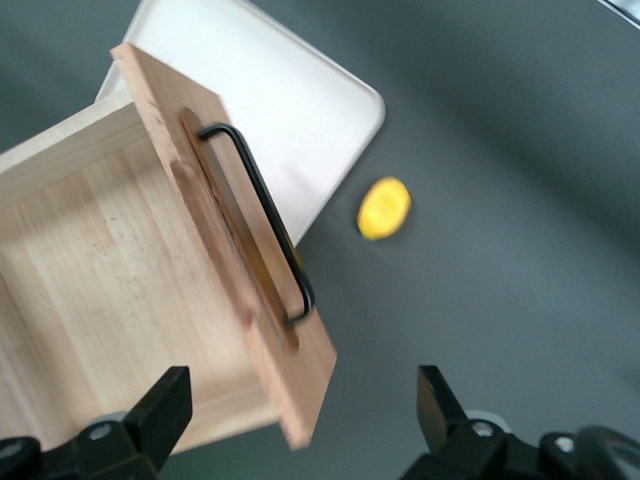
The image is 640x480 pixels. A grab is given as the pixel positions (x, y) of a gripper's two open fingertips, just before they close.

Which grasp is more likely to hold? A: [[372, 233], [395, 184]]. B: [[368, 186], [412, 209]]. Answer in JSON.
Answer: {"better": "B", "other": "too_narrow"}

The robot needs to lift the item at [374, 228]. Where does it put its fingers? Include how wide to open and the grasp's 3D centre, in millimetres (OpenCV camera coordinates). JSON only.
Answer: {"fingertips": [[360, 197], [408, 221]], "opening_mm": 74, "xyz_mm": [82, -43, 528]}

